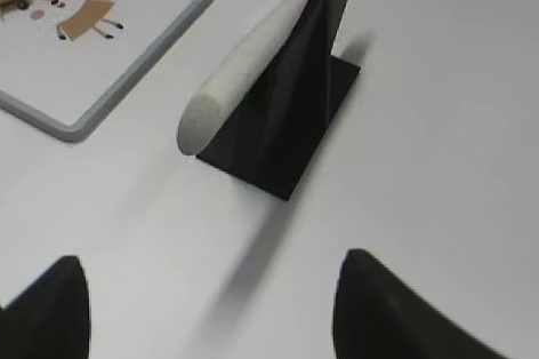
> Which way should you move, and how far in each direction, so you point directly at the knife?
2.0 cm right and 1.2 cm up, then it's aligned.
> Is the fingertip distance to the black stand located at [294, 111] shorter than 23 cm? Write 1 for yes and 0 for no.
0
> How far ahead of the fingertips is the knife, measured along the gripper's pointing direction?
18.1 cm forward.
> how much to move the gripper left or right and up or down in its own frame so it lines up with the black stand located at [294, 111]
Aligning the claw with the black stand located at [294, 111] in the gripper's own frame takes 6.7 cm right and 5.9 cm down.
